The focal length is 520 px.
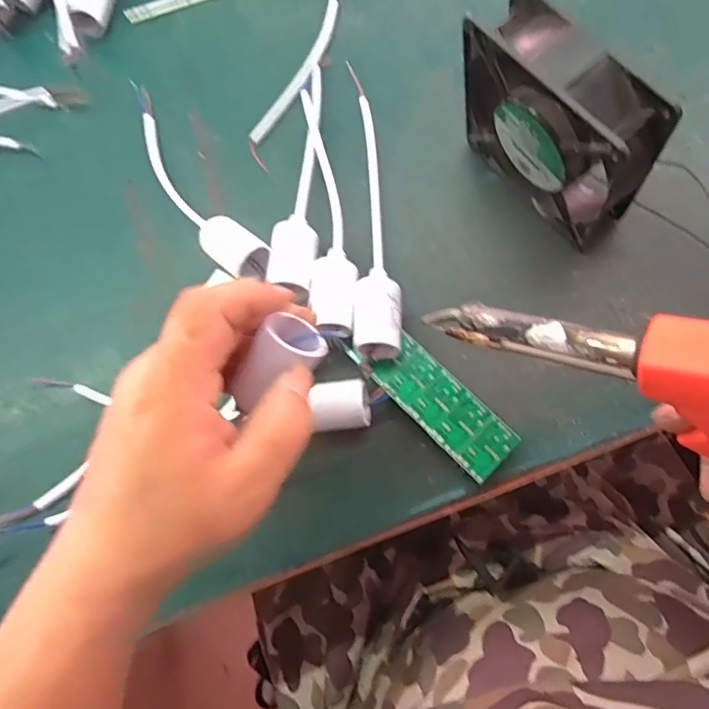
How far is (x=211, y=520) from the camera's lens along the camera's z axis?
0.209 m

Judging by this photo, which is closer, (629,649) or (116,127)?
(629,649)

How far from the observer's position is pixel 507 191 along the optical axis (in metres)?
0.354

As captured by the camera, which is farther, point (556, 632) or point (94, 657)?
point (556, 632)

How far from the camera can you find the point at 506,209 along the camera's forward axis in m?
0.352

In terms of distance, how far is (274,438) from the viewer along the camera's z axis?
0.713 feet

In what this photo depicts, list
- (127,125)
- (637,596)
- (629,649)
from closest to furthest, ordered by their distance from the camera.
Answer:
(629,649) < (637,596) < (127,125)

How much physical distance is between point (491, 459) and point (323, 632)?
0.235 metres

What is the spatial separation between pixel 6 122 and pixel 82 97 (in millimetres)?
59

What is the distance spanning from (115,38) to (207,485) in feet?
1.397

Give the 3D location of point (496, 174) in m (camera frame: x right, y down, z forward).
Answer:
(0.105, -0.132, 0.358)

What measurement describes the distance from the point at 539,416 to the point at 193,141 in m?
0.329

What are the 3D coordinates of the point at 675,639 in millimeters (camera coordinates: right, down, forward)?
(176, 153, 273)

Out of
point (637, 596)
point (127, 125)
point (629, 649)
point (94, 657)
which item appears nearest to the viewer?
point (94, 657)

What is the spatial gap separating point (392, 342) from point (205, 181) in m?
0.203

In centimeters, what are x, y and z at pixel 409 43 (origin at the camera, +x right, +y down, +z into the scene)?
(4.7, -25.2, 40.1)

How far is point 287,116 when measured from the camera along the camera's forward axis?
396 mm

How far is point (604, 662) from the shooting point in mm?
268

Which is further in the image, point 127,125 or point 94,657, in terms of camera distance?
point 127,125

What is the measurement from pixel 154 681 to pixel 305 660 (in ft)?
2.284

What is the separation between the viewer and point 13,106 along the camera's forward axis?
17.65 inches

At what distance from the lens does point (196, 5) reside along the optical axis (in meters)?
0.451

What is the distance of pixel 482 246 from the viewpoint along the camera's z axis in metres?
0.356
